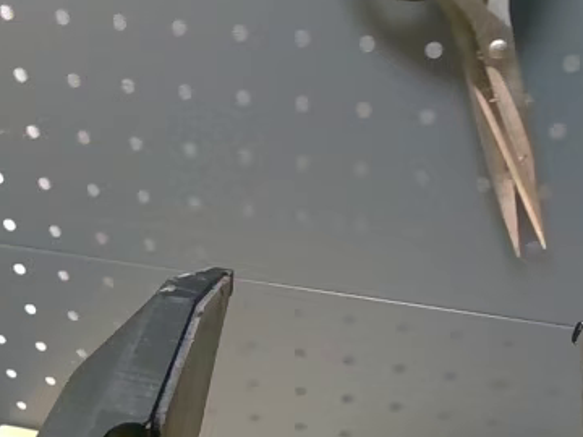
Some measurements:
What is the depth value of point (454, 93)? ~8.8 inches
Which is further into the scene, point (376, 59) or point (232, 229)? point (232, 229)
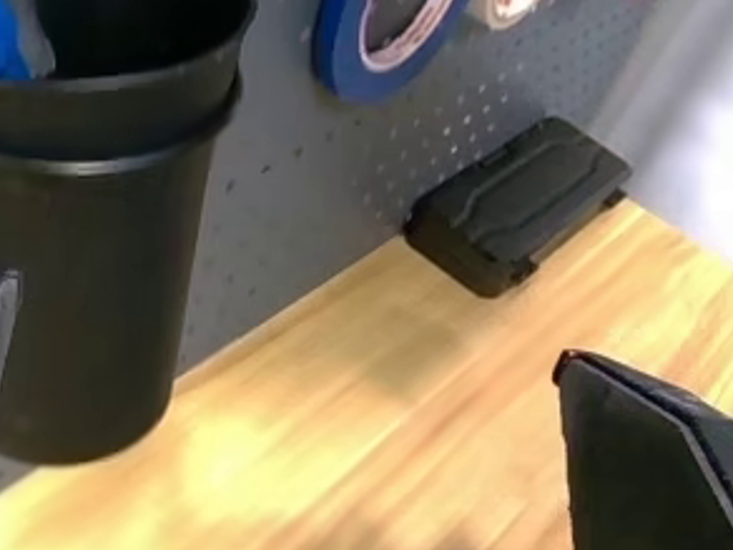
What is the depth value of point (661, 490)? ~4.1 inches
Which is further into the scene, point (591, 267) or point (126, 312)? point (591, 267)
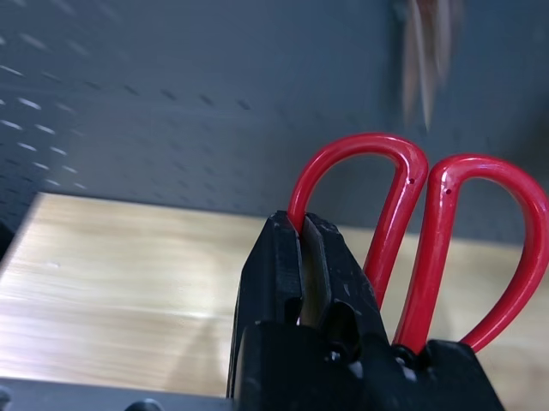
What is the depth value of point (108, 243)? ~12.6 inches
Which is further into the scene, point (139, 300) or point (289, 94)? point (139, 300)
